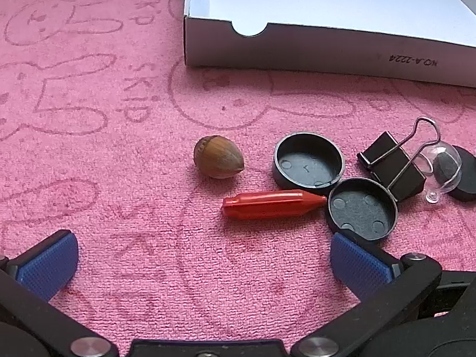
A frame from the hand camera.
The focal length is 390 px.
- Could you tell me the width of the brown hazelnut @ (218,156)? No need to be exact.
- It's about 2 cm across.
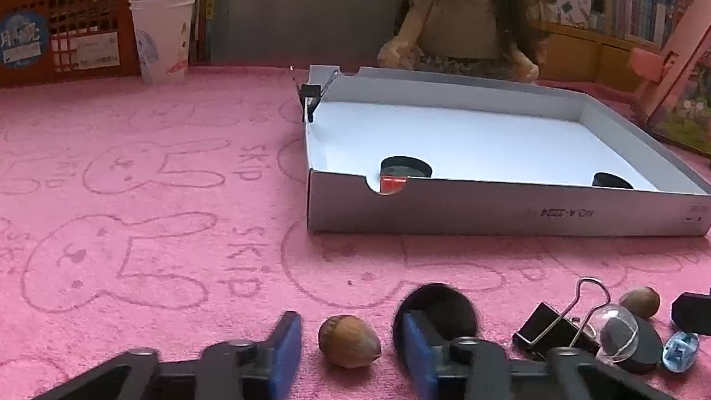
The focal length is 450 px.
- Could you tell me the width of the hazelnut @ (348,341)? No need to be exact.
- It's about 2 cm across.
